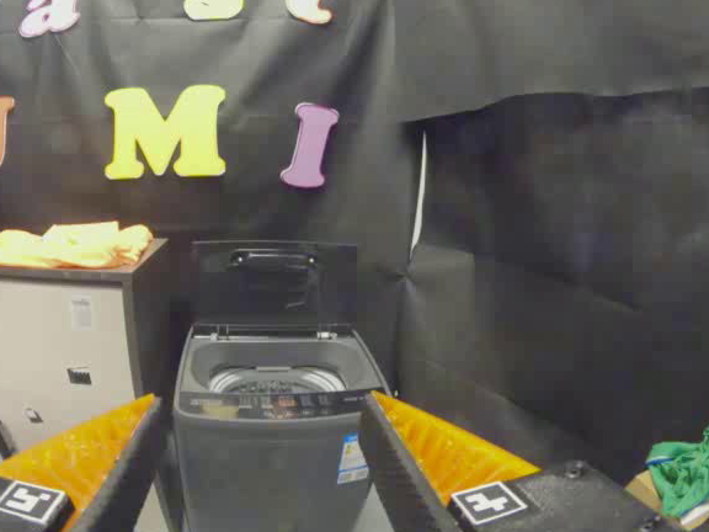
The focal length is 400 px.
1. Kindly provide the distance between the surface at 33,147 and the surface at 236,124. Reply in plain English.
Just about 66.0 cm.
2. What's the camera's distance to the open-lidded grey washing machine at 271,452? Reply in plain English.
I'd estimate 60.5 cm.
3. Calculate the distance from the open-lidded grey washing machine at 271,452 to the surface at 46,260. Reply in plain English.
~53.0 cm
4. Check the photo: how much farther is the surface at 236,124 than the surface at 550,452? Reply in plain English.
About 28.0 cm.
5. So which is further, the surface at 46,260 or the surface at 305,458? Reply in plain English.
The surface at 305,458 is further away.
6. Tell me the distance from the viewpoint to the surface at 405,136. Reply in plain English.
About 119.5 cm from the camera.
